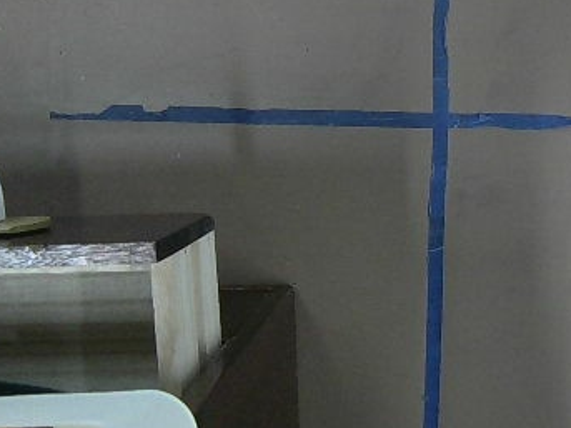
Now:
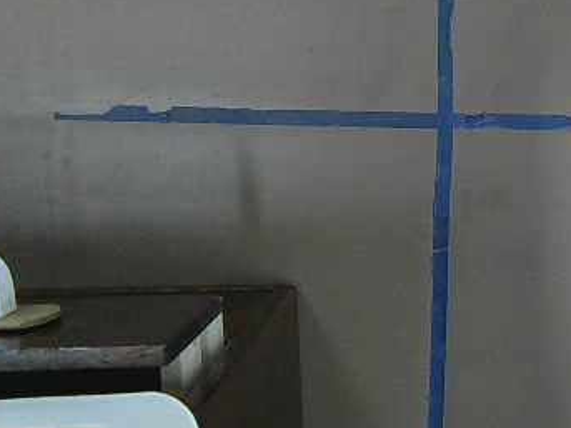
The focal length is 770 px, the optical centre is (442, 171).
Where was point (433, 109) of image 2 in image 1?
[429, 108]
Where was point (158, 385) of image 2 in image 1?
[157, 381]
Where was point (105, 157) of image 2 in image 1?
[102, 156]
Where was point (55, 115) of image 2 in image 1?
[52, 115]
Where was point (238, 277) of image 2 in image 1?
[235, 276]
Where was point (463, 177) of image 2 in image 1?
[459, 176]
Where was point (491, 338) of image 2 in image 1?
[487, 337]
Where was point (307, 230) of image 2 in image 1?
[303, 229]
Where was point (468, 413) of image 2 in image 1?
[464, 412]
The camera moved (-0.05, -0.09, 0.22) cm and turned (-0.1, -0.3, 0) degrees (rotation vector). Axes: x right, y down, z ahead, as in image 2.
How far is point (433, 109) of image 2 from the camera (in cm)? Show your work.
Same point in image 1: (429, 108)
Lens distortion: small
Corrected for the turn = (429, 108) rotated by (0.1, 0.3, 0) degrees = (433, 107)
Parallax in y = 107 − 109 = -2 px, too small to triangulate
Estimated depth ≈ 49.2 cm
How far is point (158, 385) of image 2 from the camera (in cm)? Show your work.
Same point in image 1: (157, 381)
Lens distortion: small
Corrected for the turn = (157, 381) rotated by (0.1, 0.3, 0) degrees = (162, 379)
Parallax in y = 379 − 385 = -6 px, too small to triangulate
Estimated depth ≈ 32.0 cm
